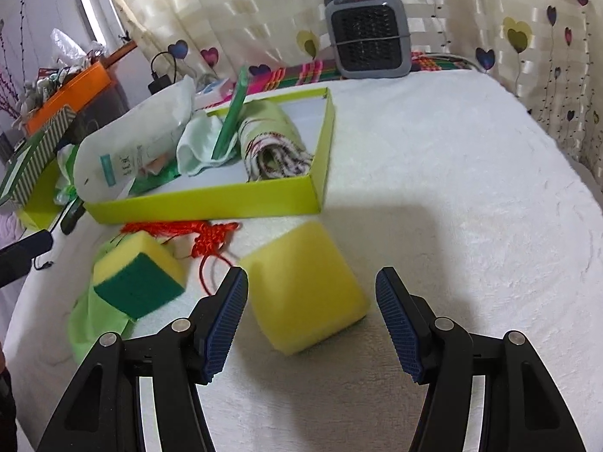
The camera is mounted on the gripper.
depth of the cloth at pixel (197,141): 8.9 inches
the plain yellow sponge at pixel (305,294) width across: 2.0 inches
